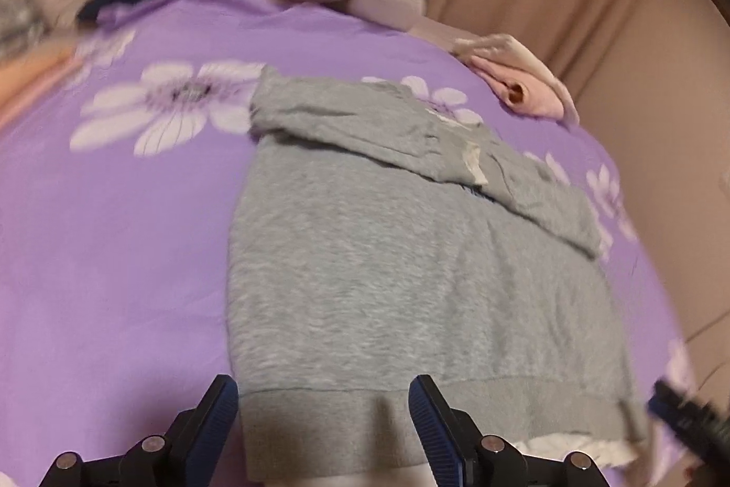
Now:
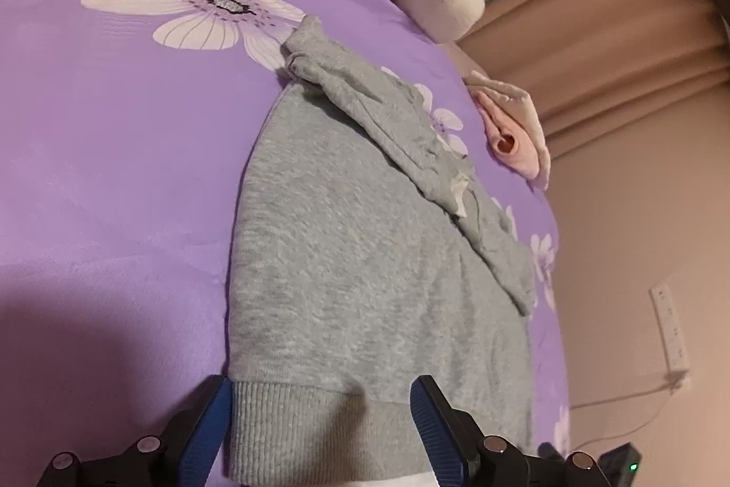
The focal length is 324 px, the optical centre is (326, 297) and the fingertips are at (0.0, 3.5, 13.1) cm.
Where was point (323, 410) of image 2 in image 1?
[319, 408]
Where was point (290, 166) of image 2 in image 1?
[267, 210]
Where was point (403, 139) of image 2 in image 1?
[388, 137]
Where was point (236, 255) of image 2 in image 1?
[228, 296]
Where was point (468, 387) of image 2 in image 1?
[517, 353]
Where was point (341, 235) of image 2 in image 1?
[331, 249]
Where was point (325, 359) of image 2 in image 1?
[315, 363]
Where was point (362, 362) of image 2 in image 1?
[375, 356]
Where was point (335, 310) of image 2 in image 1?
[334, 316]
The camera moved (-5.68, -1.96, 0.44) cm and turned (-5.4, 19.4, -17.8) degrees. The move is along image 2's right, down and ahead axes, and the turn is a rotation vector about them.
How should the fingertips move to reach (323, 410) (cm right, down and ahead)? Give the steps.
In image 1: (319, 408)
Lens distortion: small
Without the rotation = (319, 408) rotated by (5.4, -19.4, 17.8) degrees = (175, 357)
Parallax in x = 175 - 323 = -148 px
Pixels from centre = 175 - 326 = -151 px
Depth = (focal length * move right - pixels from centre * move ahead) / parallax = (324 * (-5.68) - (-151) * 0.44) / (-148) = (-1840.32 - (-66.44)) / (-148) = -1773.88 / (-148) = 12.0 cm
Right of the camera ≈ -0.1 cm
Down from the camera ≈ 4.4 cm
Offset = (right, down, depth) - fingertips = (-0.1, 4.4, 12.0) - (0.0, 3.5, 13.1) = (-0.1, 0.9, -1.1) cm
Would the fingertips close on that exact spot? yes
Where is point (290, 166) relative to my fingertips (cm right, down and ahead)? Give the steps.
In image 1: (267, 210)
Lens distortion: small
Without the rotation = (267, 210) rotated by (5.4, -19.4, 17.8) degrees = (180, 129)
Parallax in x = 180 - 290 = -110 px
Pixels from centre = 180 - 326 = -146 px
Depth = (focal length * move right - pixels from centre * move ahead) / parallax = (324 * (-5.68) - (-146) * 0.44) / (-110) = (-1840.32 - (-64.24)) / (-110) = -1776.08 / (-110) = 16.1 cm
Right of the camera ≈ -2.0 cm
Down from the camera ≈ -7.0 cm
Offset = (right, down, depth) - fingertips = (-2.0, -7.0, 16.1) - (0.0, 3.5, 13.1) = (-2.0, -10.5, 3.0) cm
Would the fingertips close on that exact spot? no
